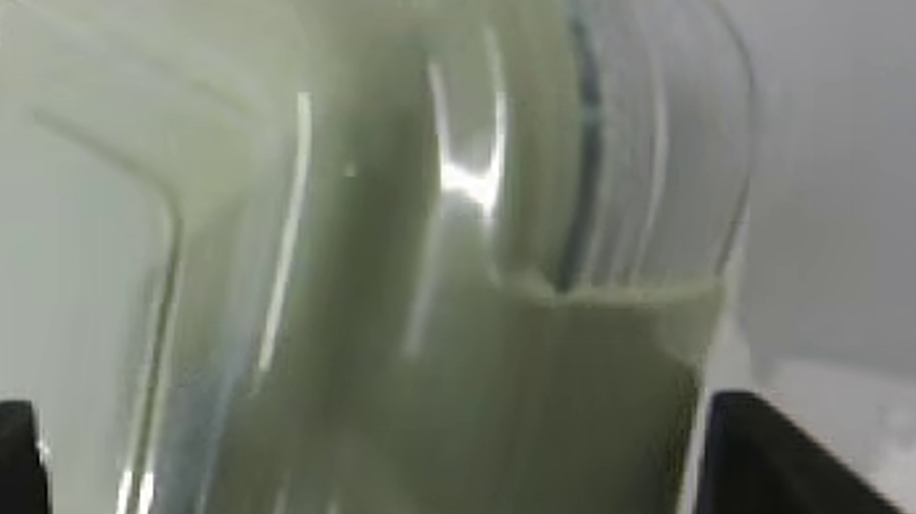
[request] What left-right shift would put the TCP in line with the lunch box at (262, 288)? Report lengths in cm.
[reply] left: 0.8
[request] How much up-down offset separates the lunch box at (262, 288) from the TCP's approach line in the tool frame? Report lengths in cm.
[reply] up: 2.4
